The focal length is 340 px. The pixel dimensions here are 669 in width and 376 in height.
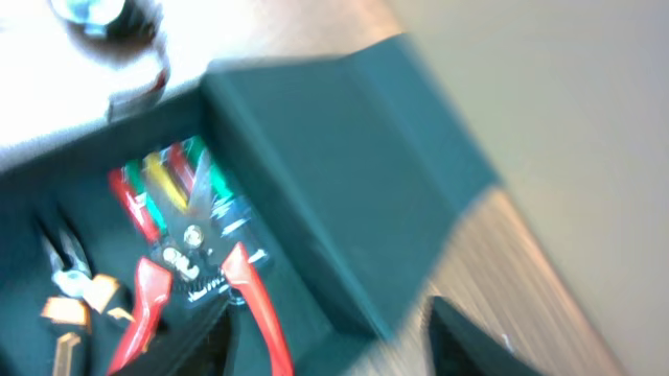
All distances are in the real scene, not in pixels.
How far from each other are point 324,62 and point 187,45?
0.117 m

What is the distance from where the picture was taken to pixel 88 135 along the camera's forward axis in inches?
7.00

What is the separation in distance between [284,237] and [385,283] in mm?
76

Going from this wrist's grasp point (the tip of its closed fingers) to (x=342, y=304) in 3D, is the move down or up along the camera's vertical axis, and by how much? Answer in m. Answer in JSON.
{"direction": "down", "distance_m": 0.042}

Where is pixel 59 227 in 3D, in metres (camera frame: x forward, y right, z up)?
(0.218, -0.177, -0.026)

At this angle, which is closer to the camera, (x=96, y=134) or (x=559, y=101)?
(x=96, y=134)

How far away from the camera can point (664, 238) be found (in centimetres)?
28.2

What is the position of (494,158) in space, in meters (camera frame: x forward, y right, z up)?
(0.370, 0.179, 0.031)

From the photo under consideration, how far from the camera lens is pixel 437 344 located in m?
0.084

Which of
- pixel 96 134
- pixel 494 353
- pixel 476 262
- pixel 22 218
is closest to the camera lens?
pixel 494 353

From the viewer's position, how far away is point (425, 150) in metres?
0.347

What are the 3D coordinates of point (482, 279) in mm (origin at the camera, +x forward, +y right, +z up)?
(335, 150, -92)

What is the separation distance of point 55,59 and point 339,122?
0.215m

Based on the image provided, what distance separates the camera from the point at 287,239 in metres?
0.239

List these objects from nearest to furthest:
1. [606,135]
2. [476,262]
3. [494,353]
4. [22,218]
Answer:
[494,353] → [22,218] → [606,135] → [476,262]

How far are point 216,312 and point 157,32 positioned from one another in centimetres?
28.0

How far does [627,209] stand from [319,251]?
0.918 ft

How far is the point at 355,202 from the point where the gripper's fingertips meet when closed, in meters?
0.146

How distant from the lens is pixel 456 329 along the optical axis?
0.073 metres

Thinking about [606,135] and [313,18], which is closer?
[606,135]

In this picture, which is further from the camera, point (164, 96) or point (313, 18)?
point (313, 18)

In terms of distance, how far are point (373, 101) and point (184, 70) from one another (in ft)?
0.561

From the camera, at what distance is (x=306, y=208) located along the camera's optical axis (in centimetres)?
20.4

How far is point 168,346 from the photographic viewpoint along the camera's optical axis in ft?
0.207

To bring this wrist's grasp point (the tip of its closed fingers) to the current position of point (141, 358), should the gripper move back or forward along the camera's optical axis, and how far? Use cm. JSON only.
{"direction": "back", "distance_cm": 3.6}

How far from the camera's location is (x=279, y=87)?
23.8cm

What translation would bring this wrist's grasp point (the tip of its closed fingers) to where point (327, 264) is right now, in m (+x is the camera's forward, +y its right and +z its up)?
(0.111, -0.002, -0.012)
